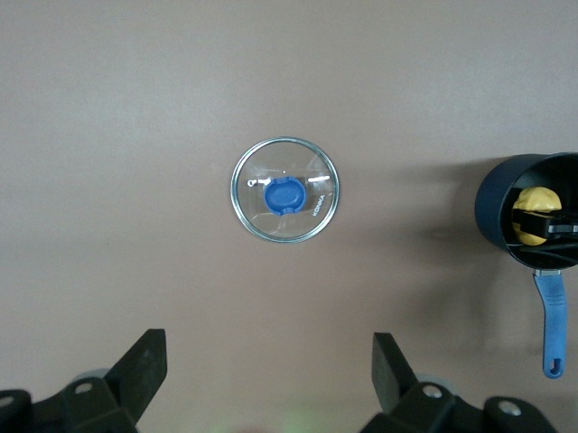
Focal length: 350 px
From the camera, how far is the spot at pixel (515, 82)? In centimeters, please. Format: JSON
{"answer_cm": 52.9}
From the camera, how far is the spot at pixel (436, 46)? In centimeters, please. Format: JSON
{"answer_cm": 51.9}
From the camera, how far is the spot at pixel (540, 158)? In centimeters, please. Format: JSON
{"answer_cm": 47.6}
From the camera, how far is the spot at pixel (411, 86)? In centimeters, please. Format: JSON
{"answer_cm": 53.2}
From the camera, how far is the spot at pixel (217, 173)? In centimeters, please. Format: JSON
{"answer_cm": 56.4}
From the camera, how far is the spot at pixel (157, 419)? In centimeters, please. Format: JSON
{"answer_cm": 66.6}
